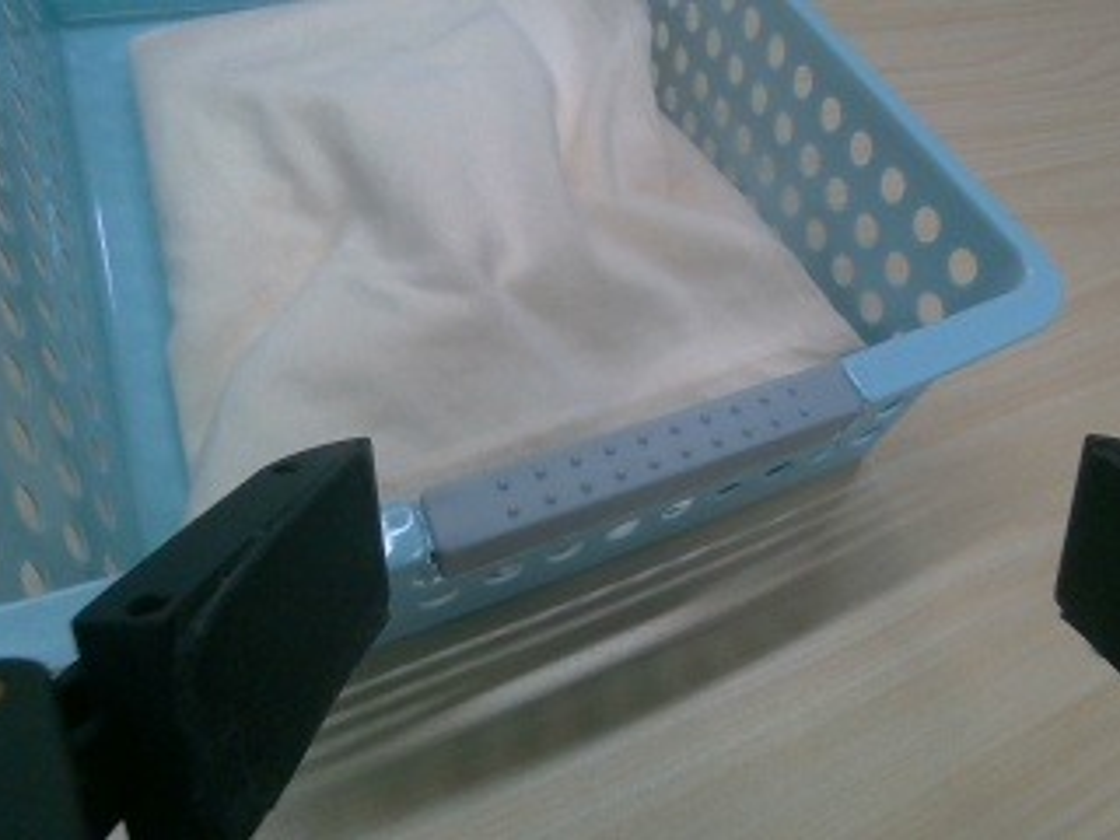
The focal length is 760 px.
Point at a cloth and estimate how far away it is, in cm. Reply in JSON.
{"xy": [481, 274], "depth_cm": 19.4}
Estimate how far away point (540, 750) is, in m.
0.176
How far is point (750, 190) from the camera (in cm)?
25.2
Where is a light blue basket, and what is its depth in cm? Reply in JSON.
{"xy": [43, 481], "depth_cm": 14.3}
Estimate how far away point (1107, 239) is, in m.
0.319
